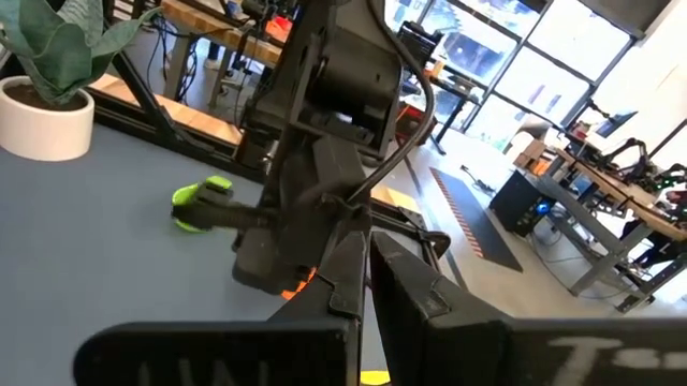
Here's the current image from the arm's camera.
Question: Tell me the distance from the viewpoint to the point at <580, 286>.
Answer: The distance from the camera to the point at <580, 286> is 2.86 m.

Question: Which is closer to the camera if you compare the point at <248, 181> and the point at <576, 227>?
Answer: Between the point at <576, 227> and the point at <248, 181>, the nearer to the camera turns out to be the point at <248, 181>.

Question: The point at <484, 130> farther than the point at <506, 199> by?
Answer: The point at <484, 130> is more remote from the camera than the point at <506, 199> by 1.22 m.

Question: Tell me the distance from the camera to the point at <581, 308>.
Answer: The point at <581, 308> lies at roughly 2.71 m from the camera.

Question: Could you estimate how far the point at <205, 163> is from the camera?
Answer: Relative to the camera, the point at <205, 163> sits at a depth of 0.61 m.

